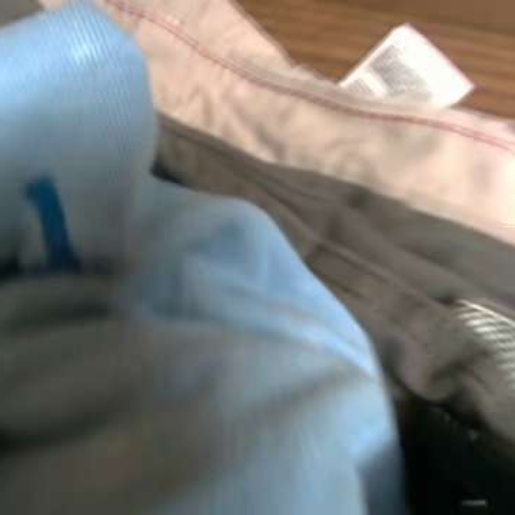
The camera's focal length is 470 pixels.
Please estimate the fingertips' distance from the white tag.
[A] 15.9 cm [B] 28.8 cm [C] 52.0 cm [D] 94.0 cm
[A] 15.9 cm
